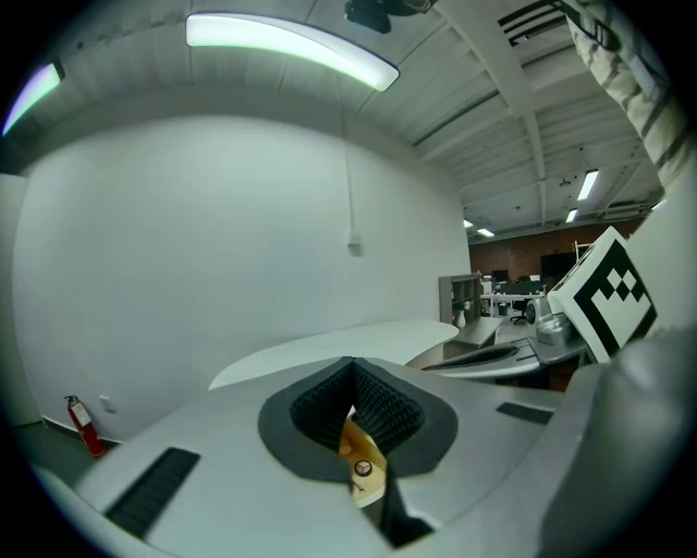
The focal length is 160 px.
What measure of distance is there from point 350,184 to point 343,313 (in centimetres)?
89.0

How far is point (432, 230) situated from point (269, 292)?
1586mm

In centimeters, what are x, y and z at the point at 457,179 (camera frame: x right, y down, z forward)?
(176.9, -163.3, 217.4)

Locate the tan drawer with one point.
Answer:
[359,466]

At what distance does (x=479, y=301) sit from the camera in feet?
6.19

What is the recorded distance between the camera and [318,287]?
93.7 centimetres

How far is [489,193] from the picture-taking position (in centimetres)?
243.4

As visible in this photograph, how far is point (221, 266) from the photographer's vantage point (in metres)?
0.68

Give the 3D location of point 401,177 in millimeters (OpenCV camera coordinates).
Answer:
(481, -957, 1369)

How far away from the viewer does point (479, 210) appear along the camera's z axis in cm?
318.2

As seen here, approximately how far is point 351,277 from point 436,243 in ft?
3.58

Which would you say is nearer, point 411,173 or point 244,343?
point 244,343

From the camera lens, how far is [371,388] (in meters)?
0.09

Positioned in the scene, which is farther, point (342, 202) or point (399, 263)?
point (399, 263)

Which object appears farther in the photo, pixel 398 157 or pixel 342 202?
pixel 398 157

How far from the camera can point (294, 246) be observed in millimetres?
876

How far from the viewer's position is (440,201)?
5.597 feet

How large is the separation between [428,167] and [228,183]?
2.06 metres
